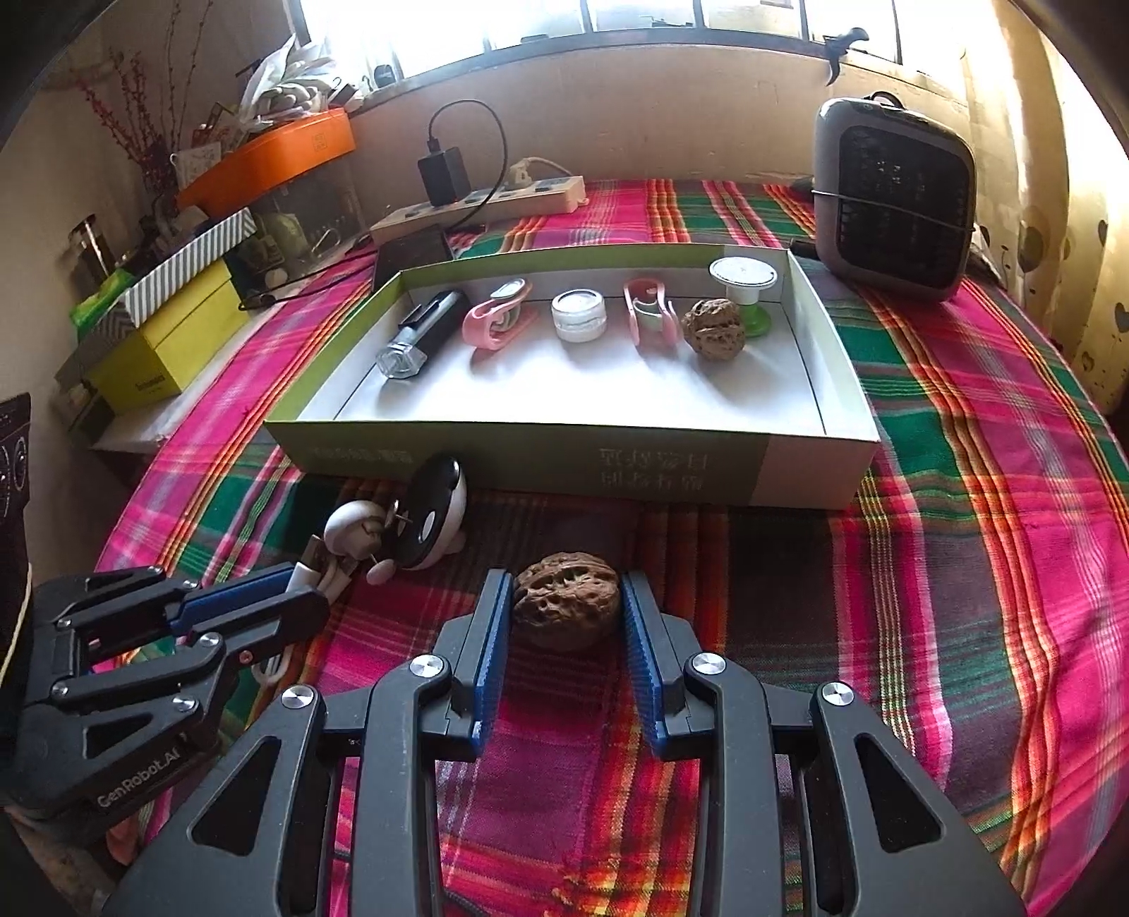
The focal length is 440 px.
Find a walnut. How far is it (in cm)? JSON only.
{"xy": [566, 599], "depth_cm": 10.6}
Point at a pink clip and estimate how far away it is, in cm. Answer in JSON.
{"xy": [492, 323], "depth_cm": 21.8}
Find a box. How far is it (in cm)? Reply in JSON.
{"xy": [578, 431], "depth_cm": 12.7}
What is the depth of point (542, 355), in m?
0.213
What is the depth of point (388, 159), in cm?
48.2
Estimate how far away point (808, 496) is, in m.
0.127
